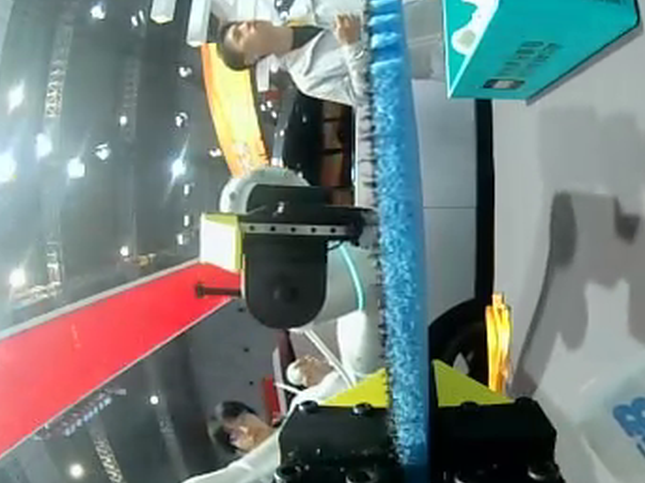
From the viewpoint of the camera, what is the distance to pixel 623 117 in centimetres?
29.1

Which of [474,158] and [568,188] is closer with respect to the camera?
[568,188]

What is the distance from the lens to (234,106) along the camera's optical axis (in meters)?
6.50

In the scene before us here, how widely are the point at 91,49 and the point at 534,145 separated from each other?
20.153ft

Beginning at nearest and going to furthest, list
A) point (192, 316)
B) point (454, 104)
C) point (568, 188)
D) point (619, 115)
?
point (619, 115) → point (568, 188) → point (454, 104) → point (192, 316)

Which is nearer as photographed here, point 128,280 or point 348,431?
point 348,431

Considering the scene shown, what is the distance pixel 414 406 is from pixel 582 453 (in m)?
0.48

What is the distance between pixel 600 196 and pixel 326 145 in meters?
2.44

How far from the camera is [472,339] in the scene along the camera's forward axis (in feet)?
8.25

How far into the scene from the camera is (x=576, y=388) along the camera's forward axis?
0.41 meters

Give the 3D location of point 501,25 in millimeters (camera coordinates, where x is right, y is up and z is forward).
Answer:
(155, 200, 299)

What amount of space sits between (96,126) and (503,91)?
5882 mm

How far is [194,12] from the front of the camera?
621.3 cm

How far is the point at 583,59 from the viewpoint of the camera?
34.8cm

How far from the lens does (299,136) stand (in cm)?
264.3

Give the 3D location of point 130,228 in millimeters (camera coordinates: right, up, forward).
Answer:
(-2984, 164, 5643)

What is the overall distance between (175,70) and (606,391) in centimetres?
722.4

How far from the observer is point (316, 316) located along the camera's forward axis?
32.9 centimetres

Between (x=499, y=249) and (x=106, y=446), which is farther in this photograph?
(x=106, y=446)

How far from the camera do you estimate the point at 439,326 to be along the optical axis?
254.5 cm

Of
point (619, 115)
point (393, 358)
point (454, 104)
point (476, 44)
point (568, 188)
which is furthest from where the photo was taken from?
point (454, 104)

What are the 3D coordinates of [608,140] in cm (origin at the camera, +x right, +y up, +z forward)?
(29.3, 10.6, 32.7)

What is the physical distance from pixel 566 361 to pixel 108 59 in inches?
252.96
